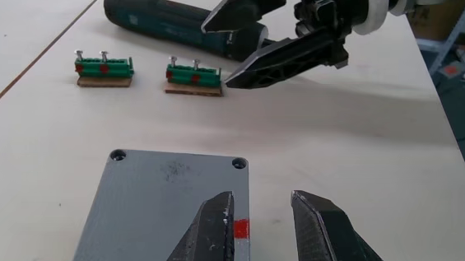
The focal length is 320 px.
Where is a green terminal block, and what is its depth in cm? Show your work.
Pixel: (197, 76)
Edges: (166, 69), (220, 76)
Size in pixels = √((220 - 166)² + (76 - 69)²) = 54 px
Actual size ≈ 4.6 cm
Distance = focal length · actual size / size in pixels = 320 · 4.6 / 54 = 27.3 cm
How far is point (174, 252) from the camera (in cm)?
7.2
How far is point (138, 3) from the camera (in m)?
0.30
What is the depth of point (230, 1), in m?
0.25
